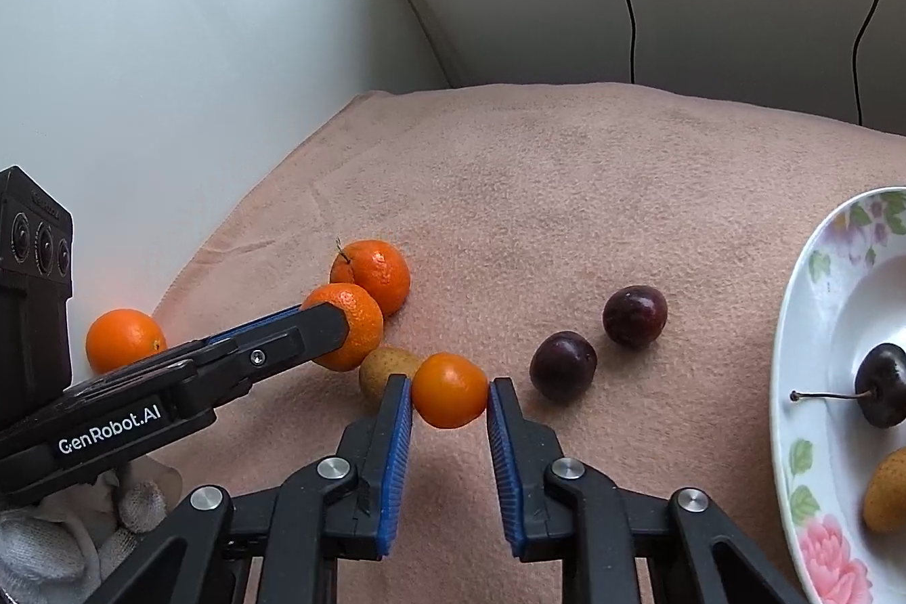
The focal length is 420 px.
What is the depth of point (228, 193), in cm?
34.6
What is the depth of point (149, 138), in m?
0.271
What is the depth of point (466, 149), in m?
0.271
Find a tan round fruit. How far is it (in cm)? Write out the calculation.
Position in the image: (386, 361)
Endpoints: (362, 391), (407, 351)
Size in the image = √((407 − 362)² + (391 − 351)²) = 60 px
True size ≈ 2.4 cm
Distance from the camera = focal length × true size / size in the image = 420 × 2.4 / 60 = 16.8 cm
